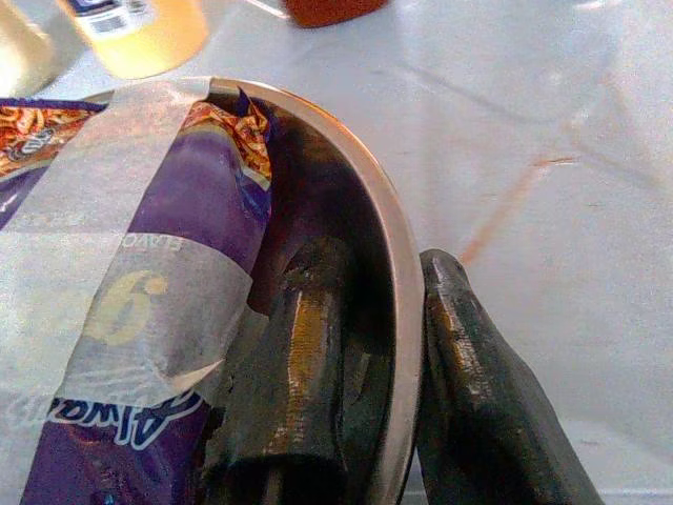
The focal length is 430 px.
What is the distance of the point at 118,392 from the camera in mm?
72

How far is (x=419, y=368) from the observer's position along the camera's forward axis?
0.068 metres

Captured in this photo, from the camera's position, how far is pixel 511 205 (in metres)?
0.121

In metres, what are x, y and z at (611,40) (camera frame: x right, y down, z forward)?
(0.096, -0.072, 0.148)

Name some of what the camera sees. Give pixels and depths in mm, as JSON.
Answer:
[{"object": "purple snack packet", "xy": [200, 209], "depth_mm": 89}]

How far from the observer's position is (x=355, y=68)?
17.2 centimetres

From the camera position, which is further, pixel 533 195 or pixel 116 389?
pixel 533 195

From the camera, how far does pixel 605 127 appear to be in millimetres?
129

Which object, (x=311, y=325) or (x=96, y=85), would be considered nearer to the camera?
(x=311, y=325)

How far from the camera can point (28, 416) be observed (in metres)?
0.069

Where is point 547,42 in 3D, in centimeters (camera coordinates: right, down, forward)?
(7.8, -7.6, 15.6)

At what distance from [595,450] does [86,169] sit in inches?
4.80

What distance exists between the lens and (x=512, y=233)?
11.5 centimetres

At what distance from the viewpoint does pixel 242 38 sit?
8.05 inches

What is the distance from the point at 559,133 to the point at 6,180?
150mm

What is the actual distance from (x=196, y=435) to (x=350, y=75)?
144mm

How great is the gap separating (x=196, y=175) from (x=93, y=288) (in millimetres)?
31
